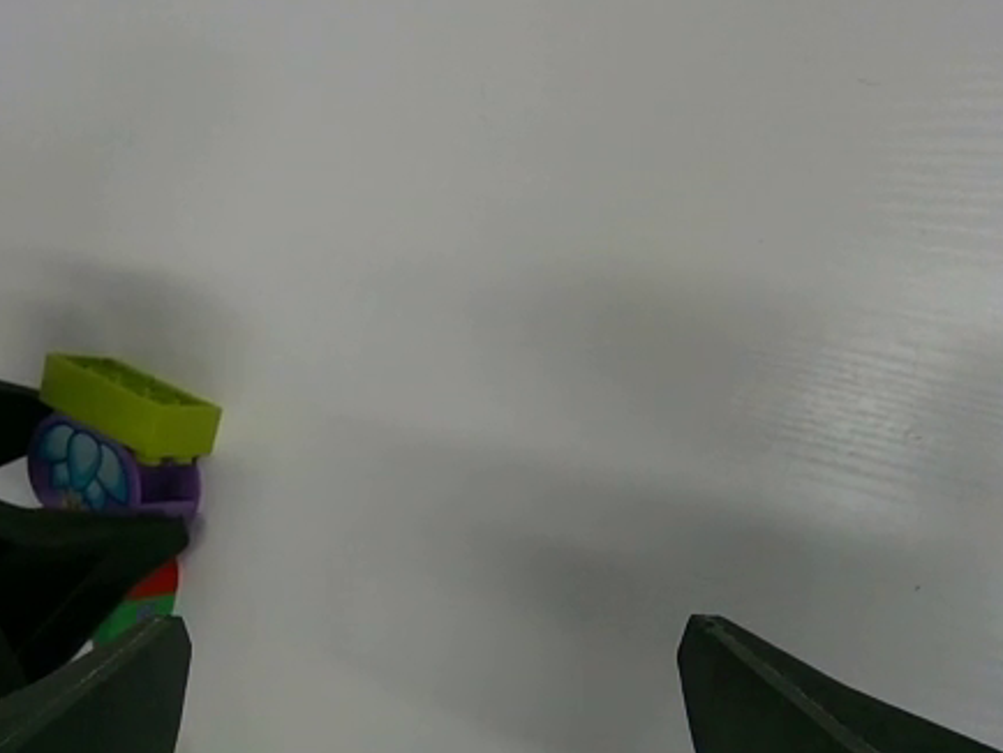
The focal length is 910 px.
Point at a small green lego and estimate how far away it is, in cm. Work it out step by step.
Pixel: (162, 423)
Opposite edges: (45, 372), (211, 448)
Size in pixels = √((211 - 45)² + (448 - 372)²) = 183 px
Actual size ≈ 6.9 cm
Distance from the camera = focal length × actual size / size in pixels = 910 × 6.9 / 183 = 34.3 cm
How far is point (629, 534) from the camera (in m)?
0.267
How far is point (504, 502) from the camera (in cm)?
28.6
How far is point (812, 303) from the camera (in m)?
0.238
